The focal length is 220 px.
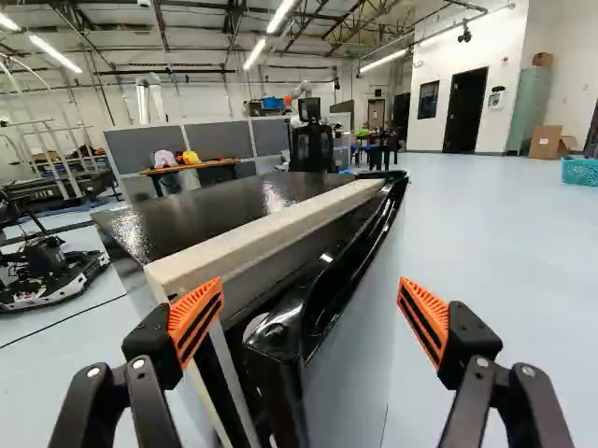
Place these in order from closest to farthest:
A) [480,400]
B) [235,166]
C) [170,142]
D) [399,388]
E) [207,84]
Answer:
[480,400]
[399,388]
[170,142]
[235,166]
[207,84]

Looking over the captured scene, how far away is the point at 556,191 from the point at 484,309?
9.484 feet

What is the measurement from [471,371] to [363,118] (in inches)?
366.90

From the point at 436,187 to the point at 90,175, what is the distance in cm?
614.0

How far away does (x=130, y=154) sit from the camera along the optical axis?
2348 millimetres

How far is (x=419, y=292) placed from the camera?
0.492 feet

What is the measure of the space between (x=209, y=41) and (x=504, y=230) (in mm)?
8067

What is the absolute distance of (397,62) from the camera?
756.0 centimetres

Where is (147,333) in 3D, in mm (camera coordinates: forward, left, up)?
(116, 85, -53)

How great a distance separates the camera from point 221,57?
6398 mm

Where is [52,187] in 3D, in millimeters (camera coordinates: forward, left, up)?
(3793, 4489, 807)

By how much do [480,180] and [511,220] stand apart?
1768mm

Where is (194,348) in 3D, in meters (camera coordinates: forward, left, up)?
(0.141, 0.072, -0.074)

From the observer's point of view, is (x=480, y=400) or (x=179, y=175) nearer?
(x=480, y=400)

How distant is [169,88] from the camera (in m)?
6.112

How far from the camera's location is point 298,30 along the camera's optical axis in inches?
259.67

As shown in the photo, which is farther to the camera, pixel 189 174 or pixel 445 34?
pixel 445 34

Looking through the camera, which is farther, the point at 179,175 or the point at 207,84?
the point at 207,84

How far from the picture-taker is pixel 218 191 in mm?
447

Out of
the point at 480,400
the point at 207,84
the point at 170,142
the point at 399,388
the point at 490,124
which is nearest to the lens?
the point at 480,400

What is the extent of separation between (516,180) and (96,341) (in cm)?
502.2

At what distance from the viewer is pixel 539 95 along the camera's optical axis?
479.8 cm

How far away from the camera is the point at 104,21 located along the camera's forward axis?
15.914 feet
